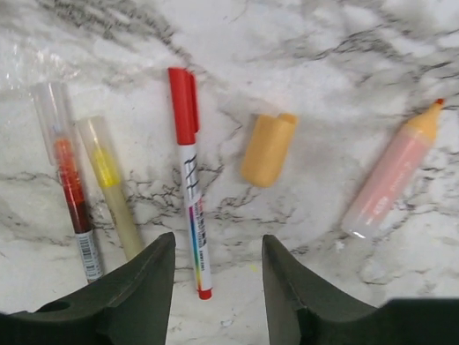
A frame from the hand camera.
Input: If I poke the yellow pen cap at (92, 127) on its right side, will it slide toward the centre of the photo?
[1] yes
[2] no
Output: 2
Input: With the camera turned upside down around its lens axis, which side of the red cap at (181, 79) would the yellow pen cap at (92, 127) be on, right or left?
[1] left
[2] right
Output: 2
